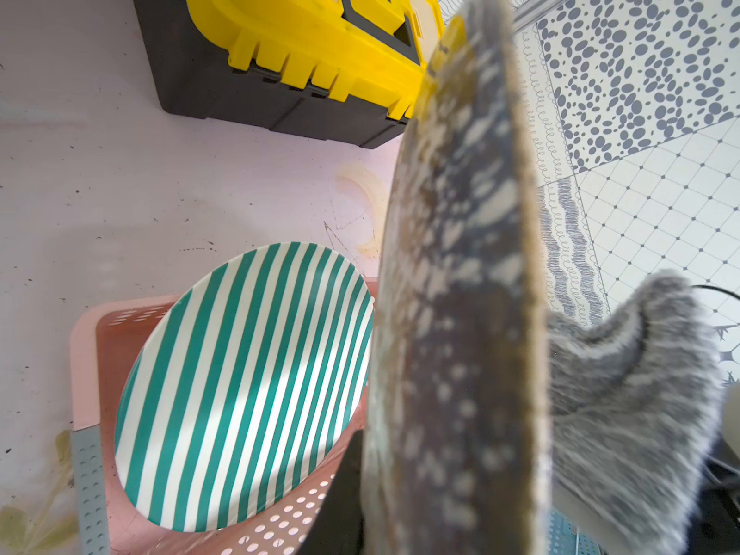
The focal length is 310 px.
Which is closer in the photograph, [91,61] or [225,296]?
[225,296]

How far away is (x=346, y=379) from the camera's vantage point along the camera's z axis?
37.5cm

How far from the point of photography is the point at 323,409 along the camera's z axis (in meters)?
0.359

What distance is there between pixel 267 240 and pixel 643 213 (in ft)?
2.334

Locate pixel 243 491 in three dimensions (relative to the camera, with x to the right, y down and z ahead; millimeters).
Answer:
(-114, 183, 300)

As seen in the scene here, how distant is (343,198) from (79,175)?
284mm

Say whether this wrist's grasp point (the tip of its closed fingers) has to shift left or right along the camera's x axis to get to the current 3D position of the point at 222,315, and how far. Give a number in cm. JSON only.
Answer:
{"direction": "left", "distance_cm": 11.9}

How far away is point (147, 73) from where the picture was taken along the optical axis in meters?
0.315

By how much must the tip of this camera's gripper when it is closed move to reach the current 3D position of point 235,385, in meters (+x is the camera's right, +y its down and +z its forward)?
(-0.118, 0.035, 0.173)

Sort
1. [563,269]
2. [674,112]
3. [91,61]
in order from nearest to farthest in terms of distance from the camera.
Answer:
[91,61] → [674,112] → [563,269]

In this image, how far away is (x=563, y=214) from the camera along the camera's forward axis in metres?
0.684

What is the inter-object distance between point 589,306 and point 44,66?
91.1 cm

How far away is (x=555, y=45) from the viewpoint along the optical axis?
2.033 ft

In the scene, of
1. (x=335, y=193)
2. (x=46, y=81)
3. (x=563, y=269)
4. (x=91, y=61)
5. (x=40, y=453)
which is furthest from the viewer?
(x=563, y=269)

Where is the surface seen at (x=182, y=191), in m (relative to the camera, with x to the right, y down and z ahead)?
(-0.182, -0.079, 0.320)

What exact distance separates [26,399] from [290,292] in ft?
0.595

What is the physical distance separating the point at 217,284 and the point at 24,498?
172mm

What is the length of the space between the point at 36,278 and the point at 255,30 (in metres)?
0.228

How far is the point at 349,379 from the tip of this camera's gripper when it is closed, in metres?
0.294

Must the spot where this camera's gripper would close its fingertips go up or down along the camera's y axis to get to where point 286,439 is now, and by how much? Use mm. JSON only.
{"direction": "down", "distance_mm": 105}

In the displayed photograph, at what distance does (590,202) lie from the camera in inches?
25.32

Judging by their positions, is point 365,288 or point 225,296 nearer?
point 225,296

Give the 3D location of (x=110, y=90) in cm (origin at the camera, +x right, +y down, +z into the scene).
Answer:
(-22.9, -15.6, 29.2)

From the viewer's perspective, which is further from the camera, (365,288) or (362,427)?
(362,427)

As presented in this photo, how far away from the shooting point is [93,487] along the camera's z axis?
0.184 metres

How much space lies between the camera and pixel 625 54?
55.1cm

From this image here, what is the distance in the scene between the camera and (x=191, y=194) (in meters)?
0.325
